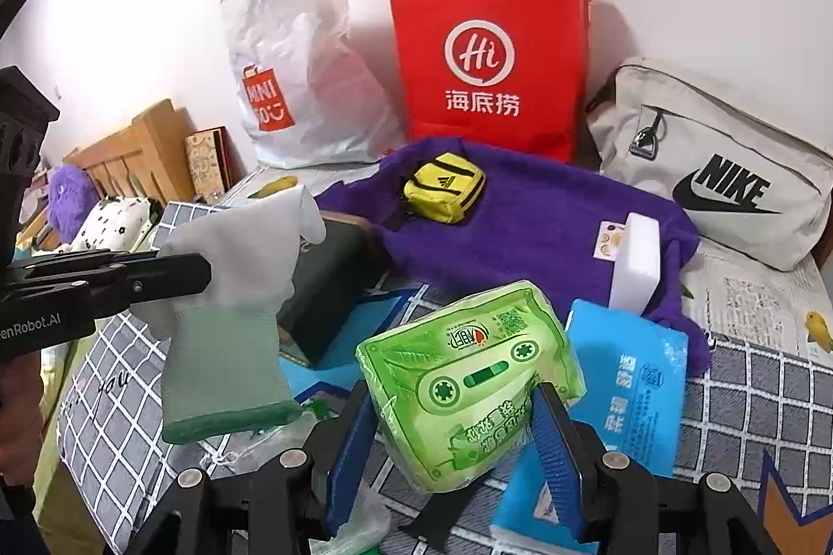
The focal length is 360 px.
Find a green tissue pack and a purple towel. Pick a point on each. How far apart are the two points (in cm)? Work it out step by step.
Green tissue pack: at (452, 379), depth: about 11.0 cm
Purple towel: at (533, 225), depth: about 37.0 cm
Difference in the image plane: about 13.2 cm
Depth difference = 37.0 - 11.0 = 26.0 cm
Total distance = sqrt(difference in the image plane^2 + depth difference^2) = sqrt(13.2^2 + 26.0^2) = 29.2 cm
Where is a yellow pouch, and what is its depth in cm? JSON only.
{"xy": [445, 188], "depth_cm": 38.3}
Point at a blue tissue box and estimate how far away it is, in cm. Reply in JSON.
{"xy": [631, 360], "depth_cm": 19.7}
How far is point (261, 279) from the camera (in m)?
0.159
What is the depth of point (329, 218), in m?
0.300
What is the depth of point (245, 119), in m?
0.444
